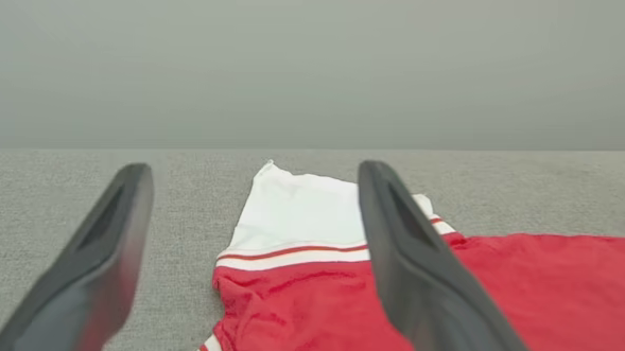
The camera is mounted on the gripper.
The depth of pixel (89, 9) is 55 cm.
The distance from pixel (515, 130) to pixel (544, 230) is 39 cm.
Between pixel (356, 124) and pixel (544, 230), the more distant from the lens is pixel (356, 124).
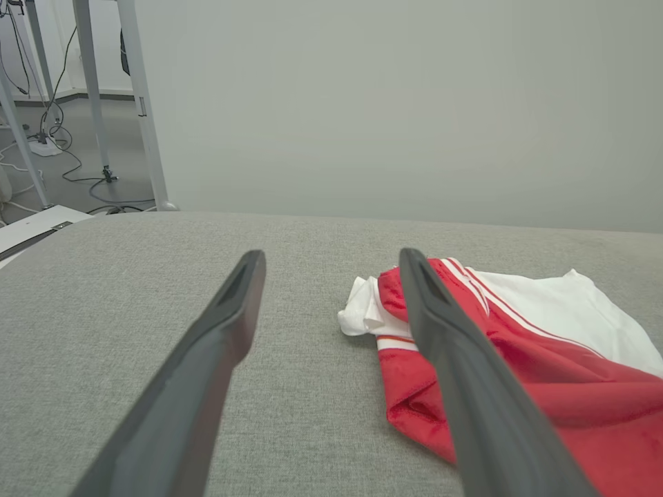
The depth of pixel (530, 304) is 29 cm.
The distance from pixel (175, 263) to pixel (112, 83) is 249 cm.
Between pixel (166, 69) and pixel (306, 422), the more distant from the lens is pixel (166, 69).
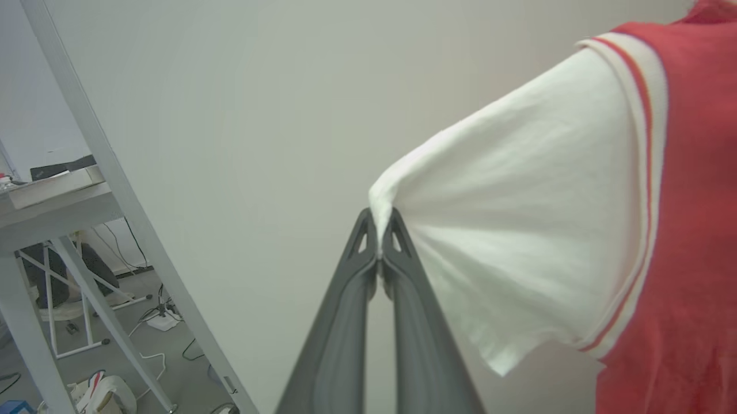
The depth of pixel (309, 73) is 24 cm.
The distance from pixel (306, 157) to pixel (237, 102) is 8 cm.
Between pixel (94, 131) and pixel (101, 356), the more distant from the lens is pixel (101, 356).
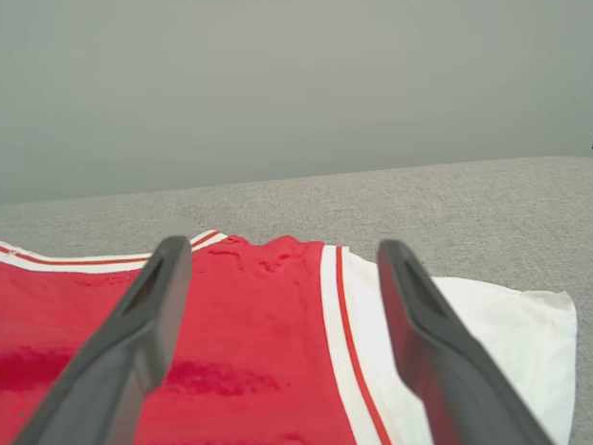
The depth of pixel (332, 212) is 33 cm.
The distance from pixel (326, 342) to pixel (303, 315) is 2 cm.
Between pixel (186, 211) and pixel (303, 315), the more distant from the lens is pixel (186, 211).
